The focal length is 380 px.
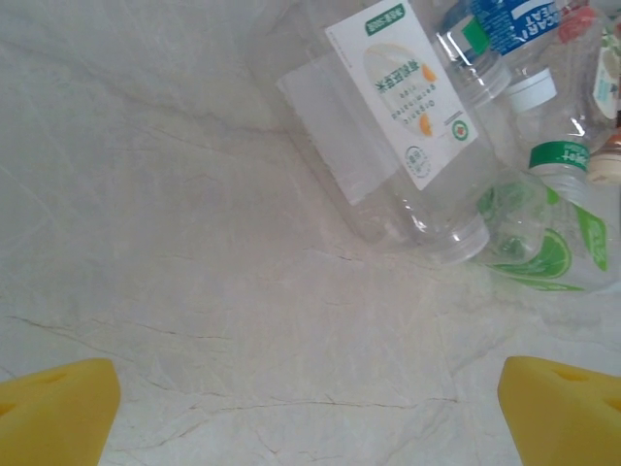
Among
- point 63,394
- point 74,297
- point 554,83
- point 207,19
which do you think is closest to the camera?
point 63,394

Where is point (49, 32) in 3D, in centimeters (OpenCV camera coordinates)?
(-11.0, -8.7, 16.2)

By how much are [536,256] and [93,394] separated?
230 millimetres

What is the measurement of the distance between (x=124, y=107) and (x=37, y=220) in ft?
0.20

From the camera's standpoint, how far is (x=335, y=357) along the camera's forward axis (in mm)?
210

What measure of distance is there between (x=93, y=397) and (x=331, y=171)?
16.8 centimetres

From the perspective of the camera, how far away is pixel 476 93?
0.24 meters

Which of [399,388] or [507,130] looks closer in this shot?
[399,388]

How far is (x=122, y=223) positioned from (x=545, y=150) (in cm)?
28.8

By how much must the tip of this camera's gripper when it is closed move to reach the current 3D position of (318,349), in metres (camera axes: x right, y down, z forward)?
(0.007, 0.027, 0.114)

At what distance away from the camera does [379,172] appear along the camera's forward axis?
0.606ft

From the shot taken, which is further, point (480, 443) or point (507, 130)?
point (507, 130)

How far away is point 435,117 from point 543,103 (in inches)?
5.71

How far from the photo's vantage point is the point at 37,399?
0.227ft

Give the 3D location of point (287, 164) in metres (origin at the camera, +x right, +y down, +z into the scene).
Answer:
(-0.010, -0.038, 0.210)

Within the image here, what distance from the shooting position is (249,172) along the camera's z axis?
0.653ft

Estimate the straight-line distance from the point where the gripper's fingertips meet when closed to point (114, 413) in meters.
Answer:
0.05

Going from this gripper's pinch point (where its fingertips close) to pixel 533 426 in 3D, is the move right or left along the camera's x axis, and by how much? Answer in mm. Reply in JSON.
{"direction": "right", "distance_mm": 48}

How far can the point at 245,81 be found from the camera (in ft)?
0.67

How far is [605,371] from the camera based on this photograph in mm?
340

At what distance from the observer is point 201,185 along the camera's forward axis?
186 millimetres

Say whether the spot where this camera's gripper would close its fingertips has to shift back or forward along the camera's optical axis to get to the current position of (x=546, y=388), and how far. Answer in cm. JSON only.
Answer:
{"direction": "back", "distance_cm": 1.7}

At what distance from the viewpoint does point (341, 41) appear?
0.17 meters

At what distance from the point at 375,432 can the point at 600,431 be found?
0.17 metres

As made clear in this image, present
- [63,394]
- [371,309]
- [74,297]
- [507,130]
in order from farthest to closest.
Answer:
[507,130], [371,309], [74,297], [63,394]

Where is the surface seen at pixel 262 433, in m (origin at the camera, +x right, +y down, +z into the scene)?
(-0.021, 0.098, 0.186)

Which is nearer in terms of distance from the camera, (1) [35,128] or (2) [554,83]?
(1) [35,128]
